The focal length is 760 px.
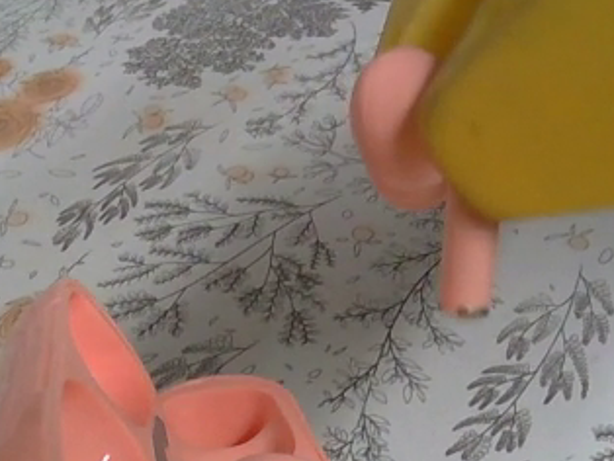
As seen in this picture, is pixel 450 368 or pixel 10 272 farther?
pixel 10 272

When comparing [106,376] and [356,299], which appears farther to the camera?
[356,299]

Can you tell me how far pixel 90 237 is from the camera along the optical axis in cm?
31.8

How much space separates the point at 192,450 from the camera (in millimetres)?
95

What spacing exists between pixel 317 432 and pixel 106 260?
11.8 centimetres

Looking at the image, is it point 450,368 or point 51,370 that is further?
point 450,368

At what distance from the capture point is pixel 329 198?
342 millimetres

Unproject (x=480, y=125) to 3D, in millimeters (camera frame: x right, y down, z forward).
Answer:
(17, -10, 78)

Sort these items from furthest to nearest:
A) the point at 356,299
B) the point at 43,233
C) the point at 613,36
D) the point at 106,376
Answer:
the point at 43,233 → the point at 356,299 → the point at 106,376 → the point at 613,36

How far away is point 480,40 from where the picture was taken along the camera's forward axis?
7.7 centimetres

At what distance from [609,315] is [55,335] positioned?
0.26 metres

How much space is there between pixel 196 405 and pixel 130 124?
297 mm

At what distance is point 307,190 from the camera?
34.6 centimetres

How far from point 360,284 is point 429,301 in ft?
0.09

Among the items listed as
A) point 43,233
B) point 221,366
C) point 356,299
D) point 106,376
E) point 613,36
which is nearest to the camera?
point 613,36

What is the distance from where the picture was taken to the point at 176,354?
272 mm

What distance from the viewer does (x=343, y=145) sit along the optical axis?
0.37 m

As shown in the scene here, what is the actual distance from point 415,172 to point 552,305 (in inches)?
8.59

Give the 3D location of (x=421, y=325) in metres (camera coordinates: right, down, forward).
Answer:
(0.043, 0.036, 0.286)

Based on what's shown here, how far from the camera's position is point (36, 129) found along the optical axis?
1.242 feet

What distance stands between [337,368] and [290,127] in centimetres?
15.2

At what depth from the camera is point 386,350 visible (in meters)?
0.28

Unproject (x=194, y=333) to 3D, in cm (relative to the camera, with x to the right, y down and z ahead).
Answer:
(-4.2, 3.8, 27.9)
